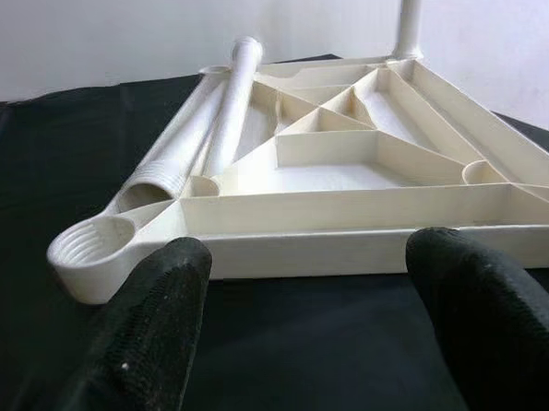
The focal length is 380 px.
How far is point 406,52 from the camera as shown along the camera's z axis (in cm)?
54.2

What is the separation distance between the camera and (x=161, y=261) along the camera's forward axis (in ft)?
0.268

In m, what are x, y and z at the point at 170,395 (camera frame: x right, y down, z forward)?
(-0.019, 0.035, 0.069)

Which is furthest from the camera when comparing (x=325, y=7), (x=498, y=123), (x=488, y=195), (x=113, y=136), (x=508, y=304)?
(x=325, y=7)

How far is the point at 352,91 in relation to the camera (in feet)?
1.356

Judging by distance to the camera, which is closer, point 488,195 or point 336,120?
point 488,195

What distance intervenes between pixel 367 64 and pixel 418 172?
28.3cm

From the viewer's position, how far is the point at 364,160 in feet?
1.055

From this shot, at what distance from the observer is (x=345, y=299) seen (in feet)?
0.689

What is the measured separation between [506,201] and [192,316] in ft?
0.716

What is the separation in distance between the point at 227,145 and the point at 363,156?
11.7 cm

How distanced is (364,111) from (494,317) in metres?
0.337

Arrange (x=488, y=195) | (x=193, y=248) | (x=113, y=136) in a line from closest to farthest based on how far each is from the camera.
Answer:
1. (x=193, y=248)
2. (x=488, y=195)
3. (x=113, y=136)

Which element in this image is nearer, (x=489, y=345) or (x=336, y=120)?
(x=489, y=345)

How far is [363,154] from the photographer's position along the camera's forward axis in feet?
1.052

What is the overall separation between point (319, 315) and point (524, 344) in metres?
0.149

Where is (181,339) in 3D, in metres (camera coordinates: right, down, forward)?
(-0.019, 0.027, 0.077)

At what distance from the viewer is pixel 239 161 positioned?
11.70 inches

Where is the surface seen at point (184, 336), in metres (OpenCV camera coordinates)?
(-0.018, 0.027, 0.079)

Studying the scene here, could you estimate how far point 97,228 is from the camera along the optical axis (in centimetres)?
24.4

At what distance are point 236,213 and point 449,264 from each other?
184mm

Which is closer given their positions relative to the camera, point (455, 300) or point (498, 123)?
point (455, 300)

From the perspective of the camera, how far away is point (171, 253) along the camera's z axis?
0.086m
